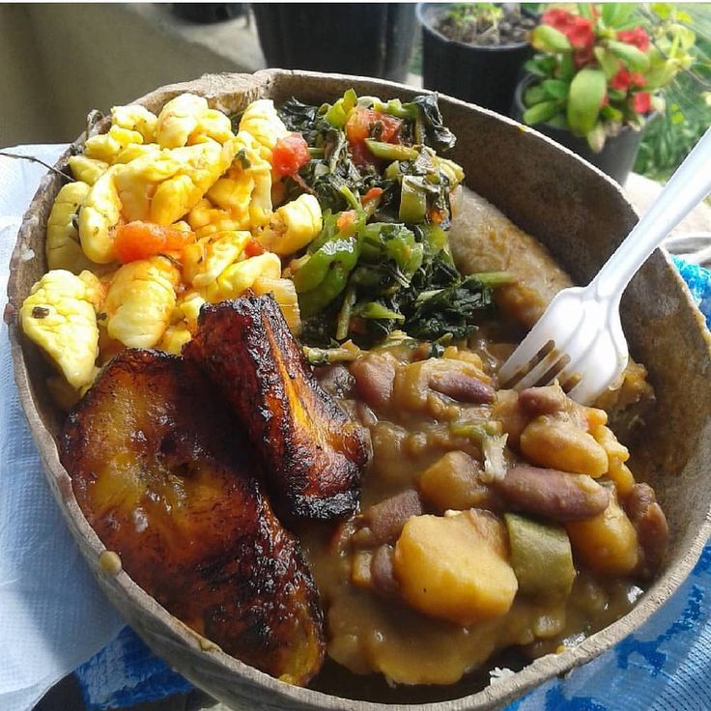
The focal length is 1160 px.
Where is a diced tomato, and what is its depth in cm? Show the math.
Pixel: (148, 241)
Edge pixels: (114, 242), (194, 238)
Apparent span = √((194 - 114)² + (242 - 238)²) = 80 px
True span ≈ 2.0 cm
Depth = focal length · true span / apparent span = 1160 · 2.0 / 80 = 29.0 cm
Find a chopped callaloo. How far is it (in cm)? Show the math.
Pixel: (381, 223)
Edge pixels: (352, 90), (408, 333)
Apparent span = √((408 - 352)² + (333 - 90)²) = 249 px
True span ≈ 6.9 cm
Depth = focal length · true span / apparent span = 1160 · 6.9 / 249 = 32.1 cm
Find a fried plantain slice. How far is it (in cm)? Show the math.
Pixel: (193, 512)
Edge pixels: (103, 373), (303, 683)
Apparent span = √((303 - 103)² + (683 - 373)²) = 369 px
True span ≈ 8.0 cm
Depth = focal length · true span / apparent span = 1160 · 8.0 / 369 = 25.1 cm
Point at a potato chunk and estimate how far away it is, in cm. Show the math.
Pixel: (455, 567)
Edge pixels: (398, 539), (515, 594)
Apparent span = √((515 - 398)² + (594 - 539)²) = 129 px
True span ≈ 2.8 cm
Depth = focal length · true span / apparent span = 1160 · 2.8 / 129 = 25.2 cm
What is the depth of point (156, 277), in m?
0.278
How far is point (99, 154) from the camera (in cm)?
30.1
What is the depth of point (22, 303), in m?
0.274
